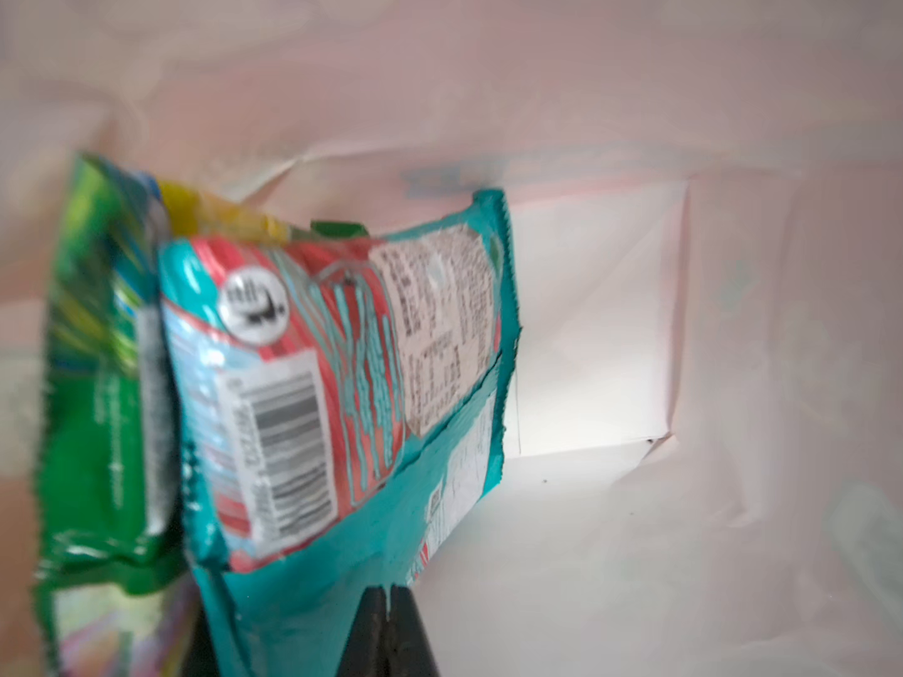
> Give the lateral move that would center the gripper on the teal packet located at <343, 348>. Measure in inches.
Around 0.4 inches to the left.
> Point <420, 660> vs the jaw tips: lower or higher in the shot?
In the shot, point <420, 660> appears lower than the jaw tips.
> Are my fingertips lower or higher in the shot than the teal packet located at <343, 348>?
The fingertips are lower in the shot.
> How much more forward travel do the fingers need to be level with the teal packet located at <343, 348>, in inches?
0.6 inches in the pointing direction.
